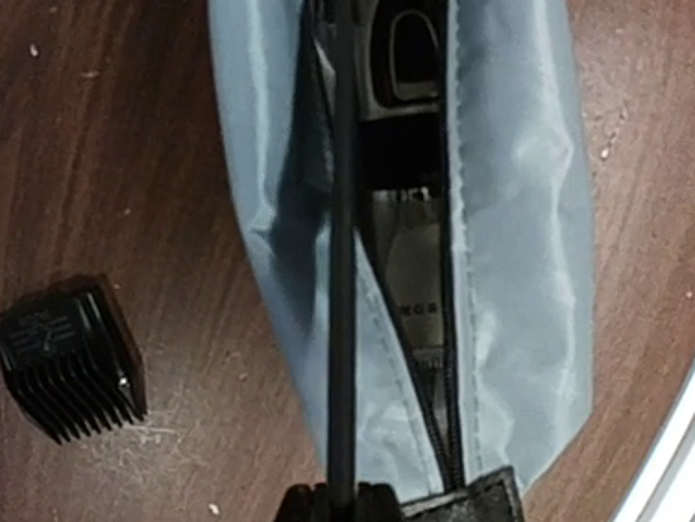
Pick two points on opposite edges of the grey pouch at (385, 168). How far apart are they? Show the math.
True size ≈ 7.1 cm
Edges: (231, 188), (583, 144)
Apparent size = sqrt((583 - 231)^2 + (188 - 144)^2) = 355 px
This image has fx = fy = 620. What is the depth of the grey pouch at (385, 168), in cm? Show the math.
Distance from the camera = focal length * true size / apparent size = 620 * 7.1 / 355 = 12.4 cm
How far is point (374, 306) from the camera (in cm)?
11.3
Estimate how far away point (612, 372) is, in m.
0.21
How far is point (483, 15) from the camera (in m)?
0.12
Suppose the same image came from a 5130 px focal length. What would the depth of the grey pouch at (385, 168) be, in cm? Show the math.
Distance from the camera = focal length * true size / apparent size = 5130 * 7.1 / 355 = 102.6 cm
